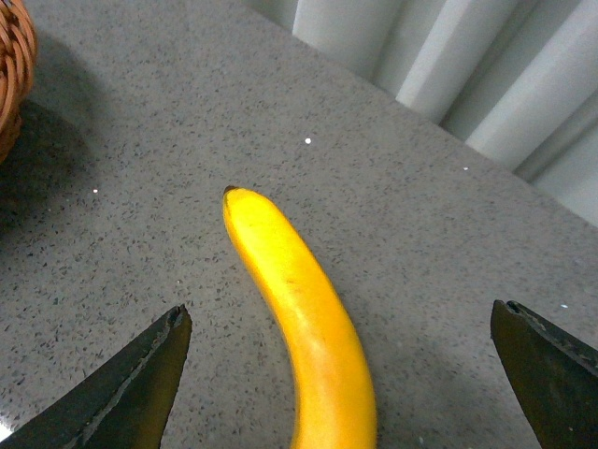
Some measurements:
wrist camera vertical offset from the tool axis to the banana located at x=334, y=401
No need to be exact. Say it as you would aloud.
Three inches down.
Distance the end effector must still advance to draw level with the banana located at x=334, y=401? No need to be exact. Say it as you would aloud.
One inch.
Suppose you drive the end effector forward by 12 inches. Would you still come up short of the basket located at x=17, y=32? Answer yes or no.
No.
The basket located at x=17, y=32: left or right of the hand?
Left.
